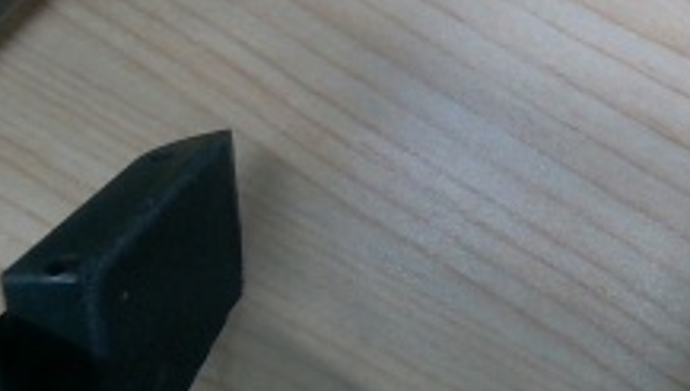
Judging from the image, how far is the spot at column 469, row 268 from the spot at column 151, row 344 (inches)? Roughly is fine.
About 2 in apart.
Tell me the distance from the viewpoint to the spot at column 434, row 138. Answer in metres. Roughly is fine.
It's about 0.11 m away.
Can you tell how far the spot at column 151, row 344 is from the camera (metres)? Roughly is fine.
It's 0.07 m away.
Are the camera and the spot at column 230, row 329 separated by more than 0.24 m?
No
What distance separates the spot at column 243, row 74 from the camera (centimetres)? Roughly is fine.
Around 12 cm.
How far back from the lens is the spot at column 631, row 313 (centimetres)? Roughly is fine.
I'd estimate 10 cm.
